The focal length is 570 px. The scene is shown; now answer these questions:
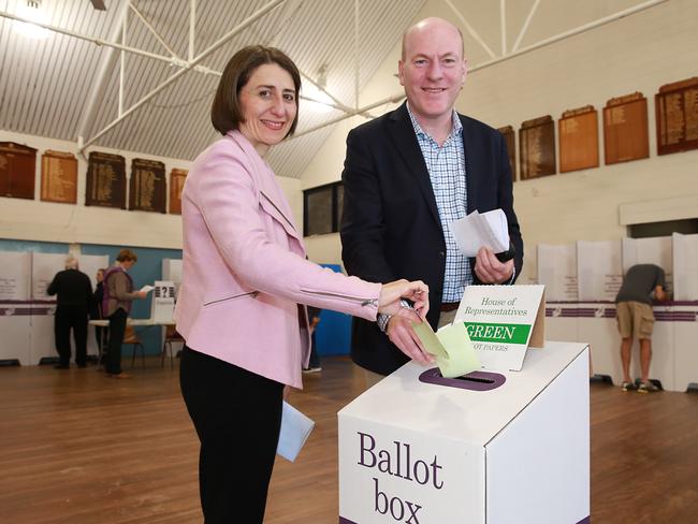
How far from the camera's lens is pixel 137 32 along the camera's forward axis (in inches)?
342

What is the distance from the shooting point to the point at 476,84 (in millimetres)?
9125

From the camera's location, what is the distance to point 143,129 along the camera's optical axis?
10.4 meters

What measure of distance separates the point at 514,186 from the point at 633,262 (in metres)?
2.17

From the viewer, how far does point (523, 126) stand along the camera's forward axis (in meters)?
8.41

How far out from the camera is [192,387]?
1165 mm

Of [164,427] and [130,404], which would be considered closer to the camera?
[164,427]

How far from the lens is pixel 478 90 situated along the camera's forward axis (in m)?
9.07

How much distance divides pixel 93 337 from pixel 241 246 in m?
9.76

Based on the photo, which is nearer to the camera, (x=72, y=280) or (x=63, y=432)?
(x=63, y=432)

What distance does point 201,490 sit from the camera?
3.98 ft

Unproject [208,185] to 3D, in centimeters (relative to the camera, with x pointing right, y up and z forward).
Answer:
(-27, 15, 111)

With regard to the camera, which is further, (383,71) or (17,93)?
(383,71)

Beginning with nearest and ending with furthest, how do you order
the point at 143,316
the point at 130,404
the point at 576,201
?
the point at 130,404 → the point at 576,201 → the point at 143,316

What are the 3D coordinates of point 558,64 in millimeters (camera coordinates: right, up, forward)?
(2985, 2802, 8055)

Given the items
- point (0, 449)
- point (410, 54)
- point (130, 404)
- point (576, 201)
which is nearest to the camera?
point (410, 54)

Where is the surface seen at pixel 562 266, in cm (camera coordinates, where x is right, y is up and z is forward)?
(284, -6, 755)

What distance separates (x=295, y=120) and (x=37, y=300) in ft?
30.7

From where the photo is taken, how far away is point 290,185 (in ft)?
41.0

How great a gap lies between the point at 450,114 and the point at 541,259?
663cm

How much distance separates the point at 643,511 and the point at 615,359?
15.3ft

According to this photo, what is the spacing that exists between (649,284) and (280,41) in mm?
7020

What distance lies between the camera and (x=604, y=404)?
17.4 ft
